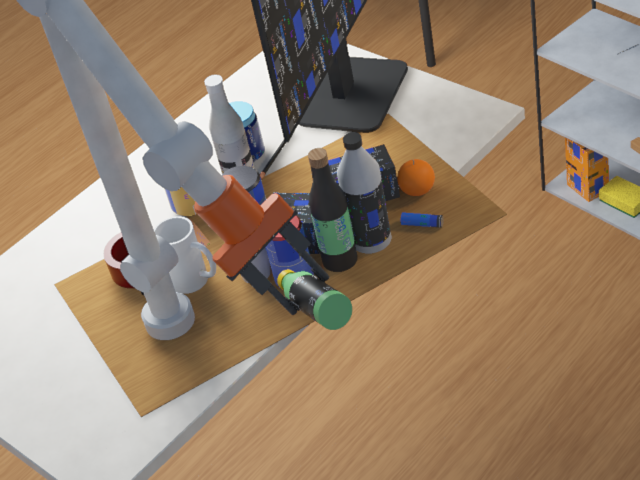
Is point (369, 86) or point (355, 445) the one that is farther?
point (355, 445)

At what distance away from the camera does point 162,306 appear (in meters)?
2.02

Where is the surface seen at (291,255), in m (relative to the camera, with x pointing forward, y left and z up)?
(2.029, 0.046, -0.025)

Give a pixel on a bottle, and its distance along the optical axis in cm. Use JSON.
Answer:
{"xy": [364, 196], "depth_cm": 203.5}

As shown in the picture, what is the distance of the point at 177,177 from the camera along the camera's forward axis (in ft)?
5.21

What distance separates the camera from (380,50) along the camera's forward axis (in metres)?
3.99

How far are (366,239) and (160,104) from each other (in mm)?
582

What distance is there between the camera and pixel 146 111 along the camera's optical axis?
1.60 metres

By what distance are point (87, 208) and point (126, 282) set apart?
250mm

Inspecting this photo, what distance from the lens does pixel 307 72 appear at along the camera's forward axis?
2.21 meters

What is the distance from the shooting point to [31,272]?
2231 mm

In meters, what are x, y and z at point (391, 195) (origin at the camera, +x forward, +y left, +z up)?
(2.202, -0.124, 0.077)

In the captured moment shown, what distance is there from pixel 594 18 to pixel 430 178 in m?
1.18

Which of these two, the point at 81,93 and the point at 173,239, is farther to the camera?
the point at 173,239

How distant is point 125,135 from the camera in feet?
12.76

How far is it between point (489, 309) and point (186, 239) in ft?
4.11

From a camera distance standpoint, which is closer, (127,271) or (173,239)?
(127,271)

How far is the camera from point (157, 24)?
170.08 inches
